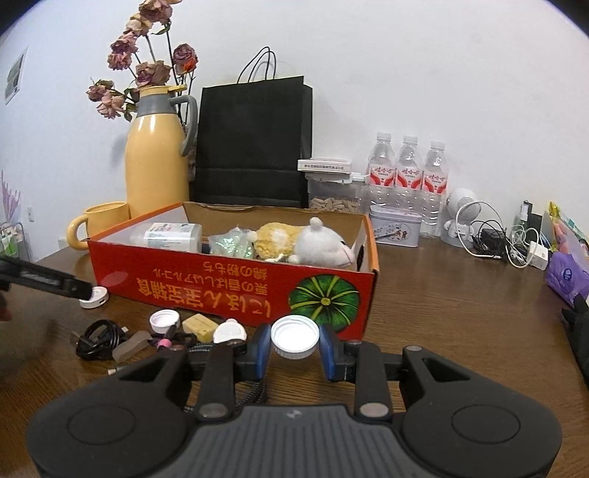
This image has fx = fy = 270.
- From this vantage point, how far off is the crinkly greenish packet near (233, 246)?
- Estimated at 32.7 centimeters.
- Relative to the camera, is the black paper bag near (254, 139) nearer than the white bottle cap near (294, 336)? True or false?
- false
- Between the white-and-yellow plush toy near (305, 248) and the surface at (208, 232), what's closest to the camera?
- The white-and-yellow plush toy near (305, 248), I think.
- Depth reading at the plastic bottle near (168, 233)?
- Its depth is about 28.6 centimeters.
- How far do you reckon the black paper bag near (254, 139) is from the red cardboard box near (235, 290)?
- Straight line: 41.0 centimeters.
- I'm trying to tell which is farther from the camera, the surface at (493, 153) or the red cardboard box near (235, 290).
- It would be the surface at (493, 153).
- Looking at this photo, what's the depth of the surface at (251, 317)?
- Approximately 24.6 centimeters.
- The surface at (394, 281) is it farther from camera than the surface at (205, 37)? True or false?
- false
